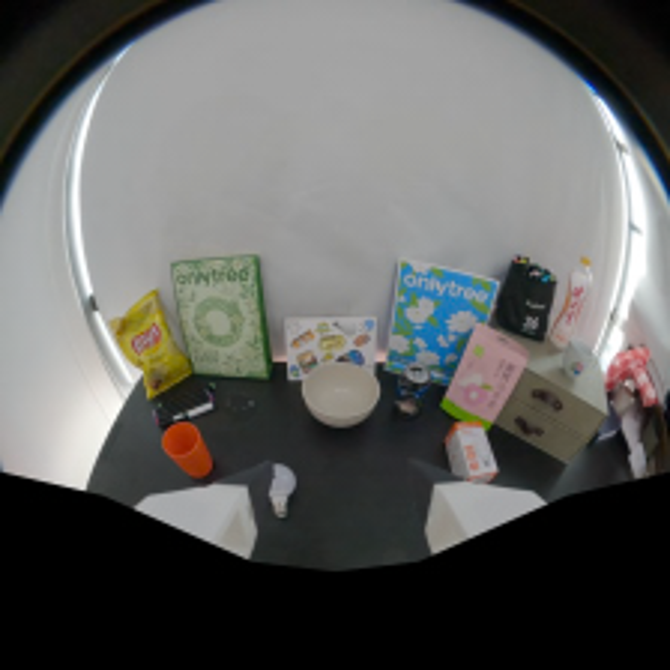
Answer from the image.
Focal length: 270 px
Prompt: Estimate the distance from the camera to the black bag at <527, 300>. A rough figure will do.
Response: 0.44 m.

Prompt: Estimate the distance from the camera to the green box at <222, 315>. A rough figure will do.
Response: 0.53 m.

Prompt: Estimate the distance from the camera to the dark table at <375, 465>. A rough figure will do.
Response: 0.43 m.

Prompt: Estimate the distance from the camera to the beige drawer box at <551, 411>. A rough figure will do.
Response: 0.38 m.

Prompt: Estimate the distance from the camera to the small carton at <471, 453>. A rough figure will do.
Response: 0.37 m.

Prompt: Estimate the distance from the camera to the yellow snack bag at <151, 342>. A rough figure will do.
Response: 0.50 m.

